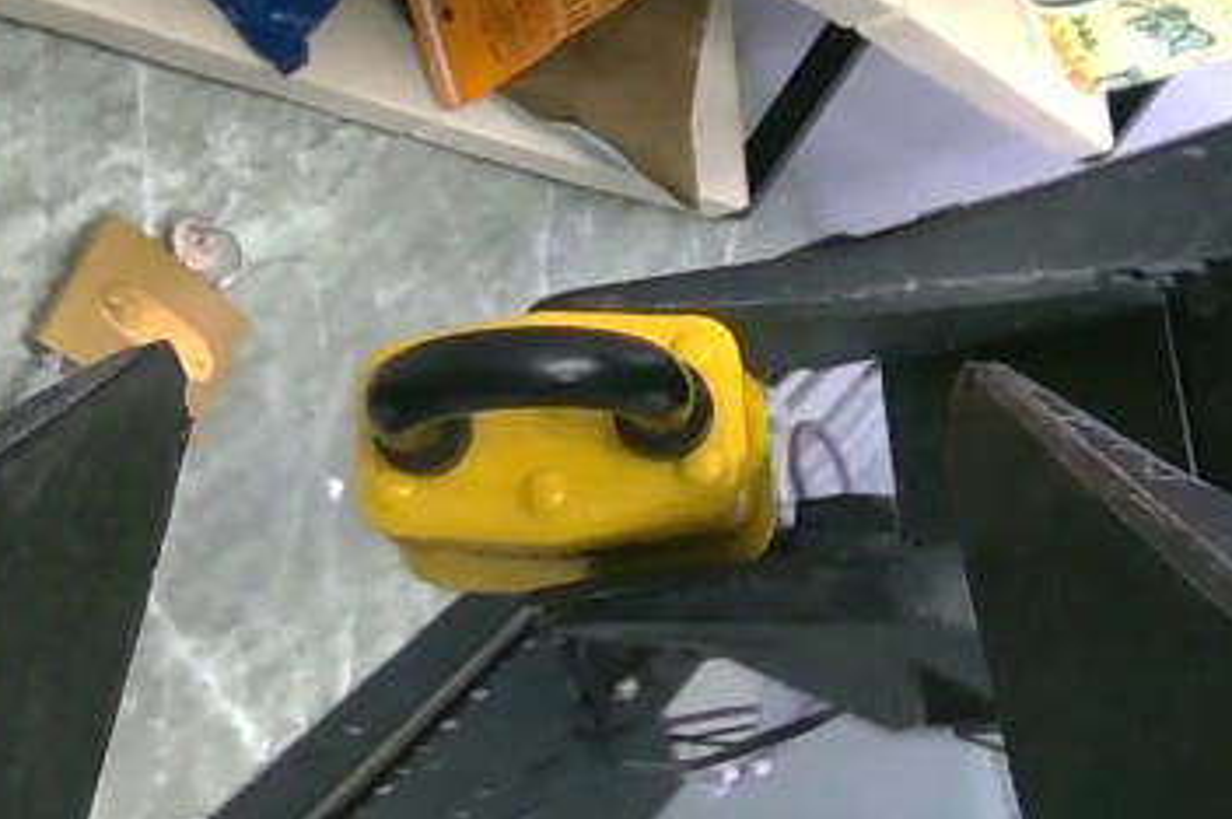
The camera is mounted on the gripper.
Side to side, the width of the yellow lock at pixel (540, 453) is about 5 cm.
